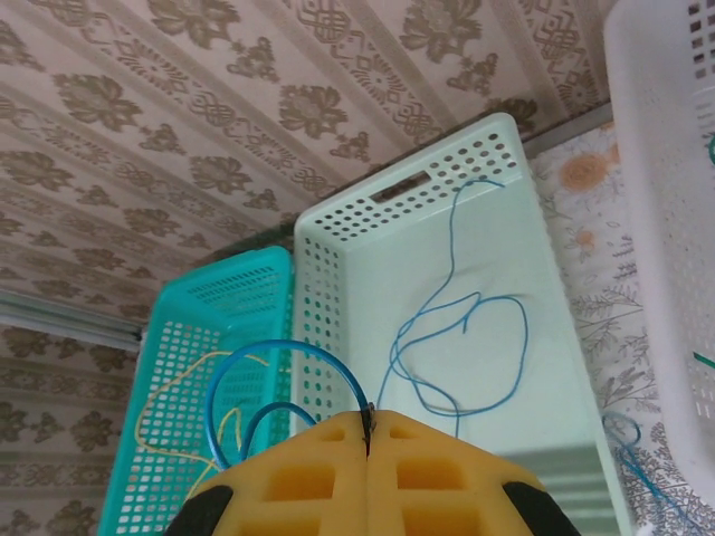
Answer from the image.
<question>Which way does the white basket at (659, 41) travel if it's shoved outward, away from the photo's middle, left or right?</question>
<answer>Right.</answer>
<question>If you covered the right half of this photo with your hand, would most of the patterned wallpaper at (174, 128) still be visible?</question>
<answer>Yes.</answer>
